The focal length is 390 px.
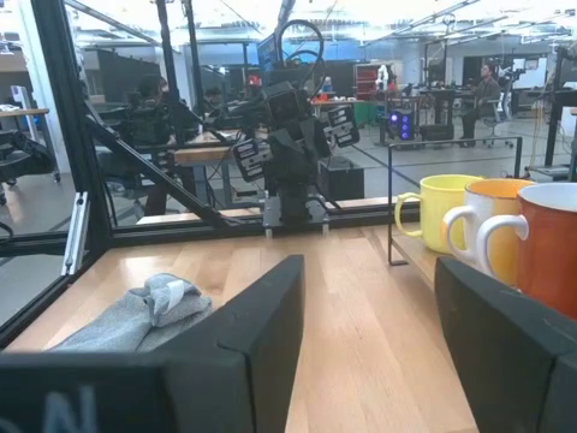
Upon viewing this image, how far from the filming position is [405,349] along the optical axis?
395mm

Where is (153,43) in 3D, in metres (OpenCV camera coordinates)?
(-1.341, -1.728, 4.009)

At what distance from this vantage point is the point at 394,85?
15.378 feet

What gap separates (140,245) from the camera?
748 millimetres

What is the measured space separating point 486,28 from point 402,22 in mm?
1057

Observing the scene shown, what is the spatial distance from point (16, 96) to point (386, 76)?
416.3 cm

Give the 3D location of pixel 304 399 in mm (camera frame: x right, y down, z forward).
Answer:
(15, 163, 342)

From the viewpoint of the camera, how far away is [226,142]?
2.09 m

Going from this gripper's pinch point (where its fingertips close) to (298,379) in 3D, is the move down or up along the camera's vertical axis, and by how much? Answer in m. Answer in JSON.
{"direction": "down", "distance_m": 0.136}

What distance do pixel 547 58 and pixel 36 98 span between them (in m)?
6.02

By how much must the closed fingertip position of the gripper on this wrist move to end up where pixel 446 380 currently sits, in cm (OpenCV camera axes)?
(12.7, 13.4, 23.9)

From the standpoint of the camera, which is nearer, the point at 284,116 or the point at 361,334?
the point at 361,334

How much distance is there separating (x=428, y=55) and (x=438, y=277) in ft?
17.28

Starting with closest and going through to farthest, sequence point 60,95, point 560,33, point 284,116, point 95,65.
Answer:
point 284,116 → point 60,95 → point 95,65 → point 560,33

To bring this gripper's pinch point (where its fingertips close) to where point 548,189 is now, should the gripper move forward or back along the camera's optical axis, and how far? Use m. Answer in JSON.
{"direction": "forward", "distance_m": 0.234}

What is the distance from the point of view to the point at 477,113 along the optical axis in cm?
463.3

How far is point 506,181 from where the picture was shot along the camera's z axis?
1.434 feet

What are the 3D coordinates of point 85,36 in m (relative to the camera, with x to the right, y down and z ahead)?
(-1.941, -1.735, 3.917)

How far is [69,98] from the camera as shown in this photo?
0.66 meters

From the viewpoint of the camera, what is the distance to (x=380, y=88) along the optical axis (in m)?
4.68

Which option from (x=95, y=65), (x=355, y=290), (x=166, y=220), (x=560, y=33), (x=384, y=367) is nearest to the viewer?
(x=384, y=367)

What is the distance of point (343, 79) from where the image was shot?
4630 millimetres

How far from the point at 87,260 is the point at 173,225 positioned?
0.16m

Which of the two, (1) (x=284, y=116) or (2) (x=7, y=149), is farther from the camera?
(2) (x=7, y=149)

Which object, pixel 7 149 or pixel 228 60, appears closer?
pixel 7 149

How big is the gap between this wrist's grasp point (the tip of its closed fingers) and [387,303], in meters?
0.40

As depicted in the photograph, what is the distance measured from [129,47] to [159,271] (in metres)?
4.05
